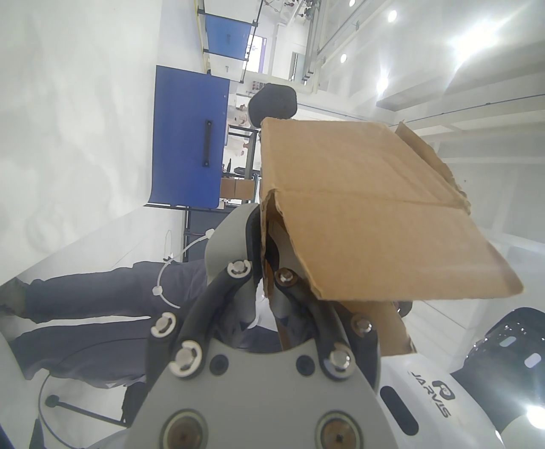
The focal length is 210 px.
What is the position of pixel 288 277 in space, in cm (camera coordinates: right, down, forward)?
(1.0, 2.3, 8.8)

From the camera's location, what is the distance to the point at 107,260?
1595mm

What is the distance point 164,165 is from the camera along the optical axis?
1.956 feet

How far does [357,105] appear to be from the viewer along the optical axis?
5646 mm

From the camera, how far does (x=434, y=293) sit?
7.4cm

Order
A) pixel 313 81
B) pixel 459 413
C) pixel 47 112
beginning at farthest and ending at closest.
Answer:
pixel 313 81, pixel 459 413, pixel 47 112

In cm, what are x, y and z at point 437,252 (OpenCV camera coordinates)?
(7.5, 1.2, 8.5)

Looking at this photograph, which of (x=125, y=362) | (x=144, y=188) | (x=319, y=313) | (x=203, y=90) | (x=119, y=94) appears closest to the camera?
(x=319, y=313)

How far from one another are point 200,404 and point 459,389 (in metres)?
0.465

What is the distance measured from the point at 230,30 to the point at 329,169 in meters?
5.288

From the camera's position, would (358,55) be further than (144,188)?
Yes

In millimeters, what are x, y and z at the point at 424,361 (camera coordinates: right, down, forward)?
(282, 242, 336)

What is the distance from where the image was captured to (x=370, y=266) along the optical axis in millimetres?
80

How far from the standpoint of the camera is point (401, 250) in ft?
0.280

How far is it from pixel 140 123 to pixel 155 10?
0.874 feet

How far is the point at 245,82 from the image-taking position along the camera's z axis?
5.299 meters

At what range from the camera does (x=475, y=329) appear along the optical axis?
11.442ft

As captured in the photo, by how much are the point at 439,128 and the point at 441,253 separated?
20.178ft

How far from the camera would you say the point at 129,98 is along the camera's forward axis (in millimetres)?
376

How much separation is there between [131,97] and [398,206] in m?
0.494

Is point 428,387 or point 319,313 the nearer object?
point 319,313

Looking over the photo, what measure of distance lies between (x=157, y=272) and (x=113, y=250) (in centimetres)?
122.9
